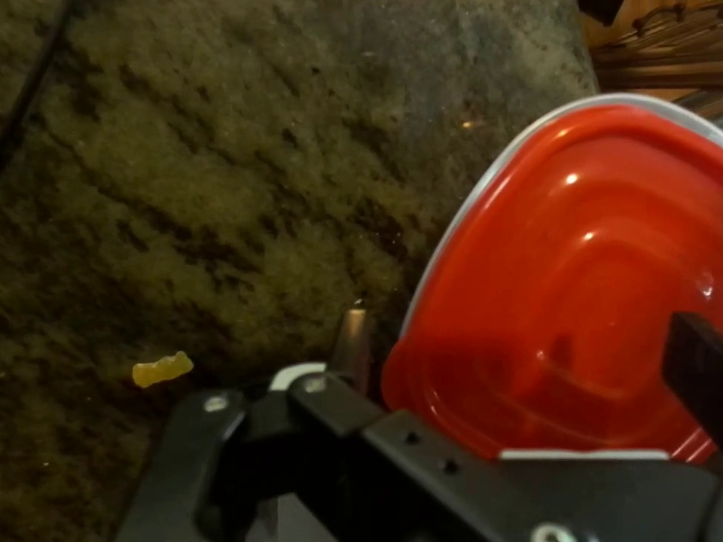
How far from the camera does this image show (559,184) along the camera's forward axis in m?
0.197

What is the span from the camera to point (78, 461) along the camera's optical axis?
0.312 metres

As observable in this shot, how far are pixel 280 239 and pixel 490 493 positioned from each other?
22.3 cm

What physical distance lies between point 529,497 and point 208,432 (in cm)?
5.7

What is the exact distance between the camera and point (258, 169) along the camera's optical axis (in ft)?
0.897

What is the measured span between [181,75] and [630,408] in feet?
0.803

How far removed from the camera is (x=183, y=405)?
0.363ft

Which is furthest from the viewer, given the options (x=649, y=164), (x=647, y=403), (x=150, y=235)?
(x=150, y=235)

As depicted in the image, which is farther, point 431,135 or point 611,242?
point 431,135

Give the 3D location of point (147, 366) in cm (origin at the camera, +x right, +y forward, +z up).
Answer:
(-11.0, 29.6, -4.9)

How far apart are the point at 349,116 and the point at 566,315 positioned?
0.138 metres

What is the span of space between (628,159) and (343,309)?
0.530ft

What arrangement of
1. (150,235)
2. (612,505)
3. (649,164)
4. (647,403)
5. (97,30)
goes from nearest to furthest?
(612,505), (649,164), (647,403), (97,30), (150,235)

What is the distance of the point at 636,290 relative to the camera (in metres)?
0.215

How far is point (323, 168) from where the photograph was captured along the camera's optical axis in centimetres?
27.6

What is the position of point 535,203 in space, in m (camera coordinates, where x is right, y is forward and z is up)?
(0.064, 0.199, 0.025)

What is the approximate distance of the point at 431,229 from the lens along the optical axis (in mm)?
290

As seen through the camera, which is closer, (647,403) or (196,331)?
(647,403)

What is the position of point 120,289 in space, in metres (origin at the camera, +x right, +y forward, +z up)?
(-0.118, 0.286, -0.009)

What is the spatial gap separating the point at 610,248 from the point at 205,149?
187 millimetres

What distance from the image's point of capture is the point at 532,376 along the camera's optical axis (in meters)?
0.226

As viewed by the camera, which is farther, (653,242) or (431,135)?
(431,135)

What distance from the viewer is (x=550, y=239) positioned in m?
0.207
